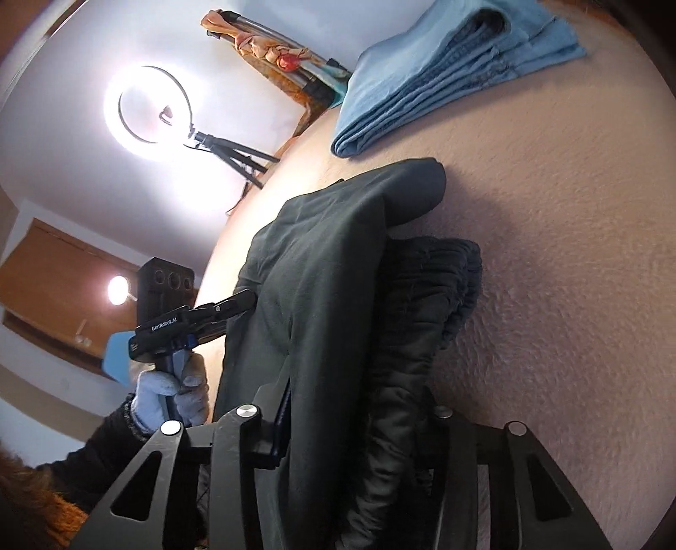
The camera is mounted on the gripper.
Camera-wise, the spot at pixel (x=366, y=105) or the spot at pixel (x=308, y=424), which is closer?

the spot at pixel (x=308, y=424)

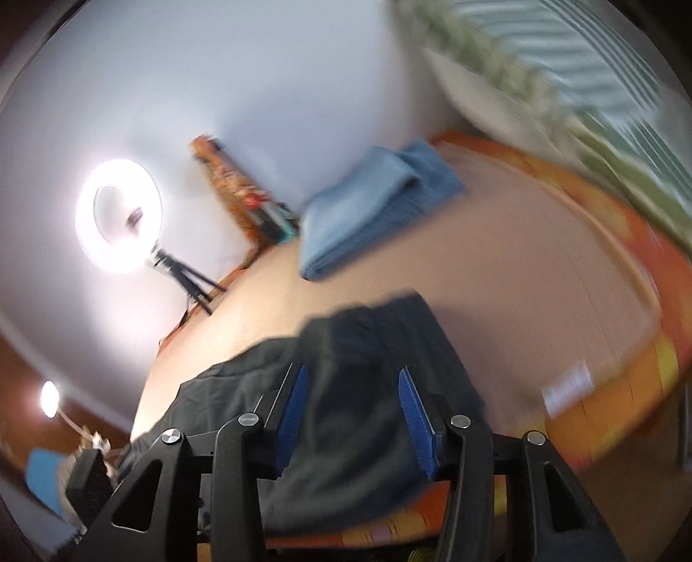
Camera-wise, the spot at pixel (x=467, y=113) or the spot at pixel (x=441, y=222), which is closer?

the spot at pixel (x=441, y=222)

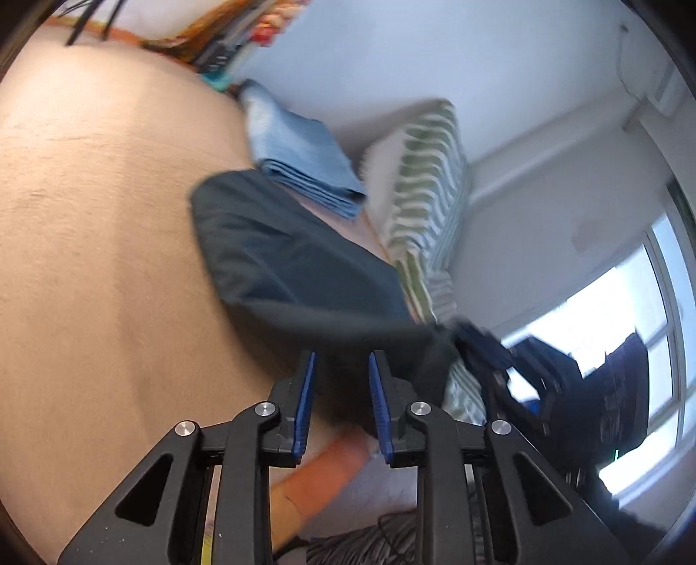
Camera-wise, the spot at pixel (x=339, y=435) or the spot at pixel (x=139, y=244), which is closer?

the spot at pixel (x=139, y=244)

